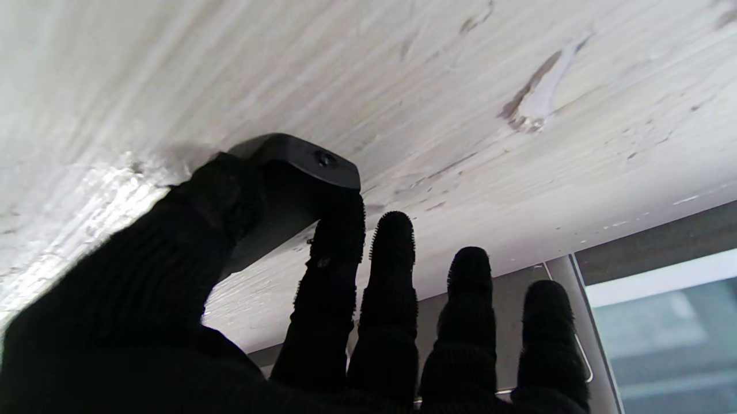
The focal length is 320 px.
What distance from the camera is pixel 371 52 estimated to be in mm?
77

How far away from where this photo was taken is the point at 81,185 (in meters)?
0.098

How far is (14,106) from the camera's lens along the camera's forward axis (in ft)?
0.229

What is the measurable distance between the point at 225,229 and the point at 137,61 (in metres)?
0.040

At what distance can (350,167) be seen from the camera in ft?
0.369

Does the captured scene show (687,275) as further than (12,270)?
Yes

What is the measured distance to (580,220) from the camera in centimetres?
26.0

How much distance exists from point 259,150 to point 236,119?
13 millimetres

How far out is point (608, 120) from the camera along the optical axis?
5.07 inches

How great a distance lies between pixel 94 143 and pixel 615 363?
1.734 ft

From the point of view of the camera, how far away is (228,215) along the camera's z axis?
0.243ft

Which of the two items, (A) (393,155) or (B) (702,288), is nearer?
(A) (393,155)

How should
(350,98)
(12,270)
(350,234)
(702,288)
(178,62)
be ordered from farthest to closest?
1. (702,288)
2. (12,270)
3. (350,234)
4. (350,98)
5. (178,62)

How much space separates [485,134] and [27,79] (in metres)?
0.130

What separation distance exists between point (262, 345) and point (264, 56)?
0.637 metres

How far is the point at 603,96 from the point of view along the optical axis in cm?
11.3

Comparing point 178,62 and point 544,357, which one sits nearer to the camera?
point 178,62

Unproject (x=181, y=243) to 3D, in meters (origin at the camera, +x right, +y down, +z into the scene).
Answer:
(-0.036, 0.006, 0.061)

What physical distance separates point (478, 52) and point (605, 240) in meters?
0.378

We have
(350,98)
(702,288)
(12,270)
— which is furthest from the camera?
(702,288)

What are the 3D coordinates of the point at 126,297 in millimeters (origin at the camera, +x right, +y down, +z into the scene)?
(-40, 15, 53)

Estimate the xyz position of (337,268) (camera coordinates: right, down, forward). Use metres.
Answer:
(-0.010, 0.020, 0.111)

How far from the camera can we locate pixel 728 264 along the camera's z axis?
347mm
